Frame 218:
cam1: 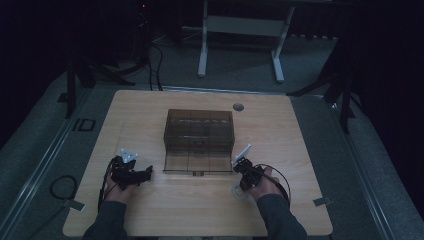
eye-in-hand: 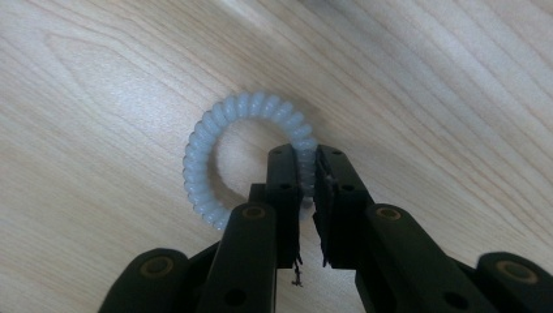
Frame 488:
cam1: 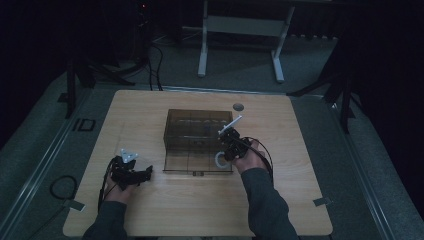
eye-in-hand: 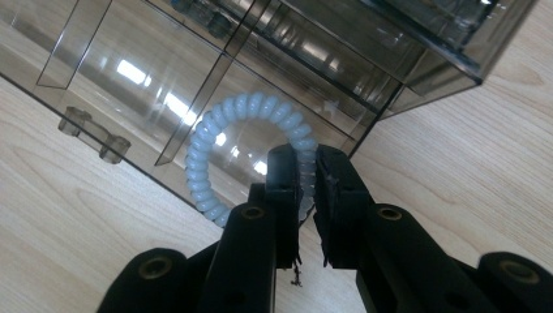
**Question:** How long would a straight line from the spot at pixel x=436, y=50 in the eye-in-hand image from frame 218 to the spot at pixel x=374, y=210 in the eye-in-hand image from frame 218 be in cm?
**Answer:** 7.4 centimeters

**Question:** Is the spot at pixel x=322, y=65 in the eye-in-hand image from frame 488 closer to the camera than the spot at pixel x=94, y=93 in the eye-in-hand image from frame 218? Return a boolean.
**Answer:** false

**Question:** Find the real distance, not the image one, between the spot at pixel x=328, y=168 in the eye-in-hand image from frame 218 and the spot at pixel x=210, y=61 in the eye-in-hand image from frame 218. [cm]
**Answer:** 6.1 centimeters

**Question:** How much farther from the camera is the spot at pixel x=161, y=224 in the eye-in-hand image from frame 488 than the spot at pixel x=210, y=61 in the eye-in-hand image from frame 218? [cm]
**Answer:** 7.5 centimeters

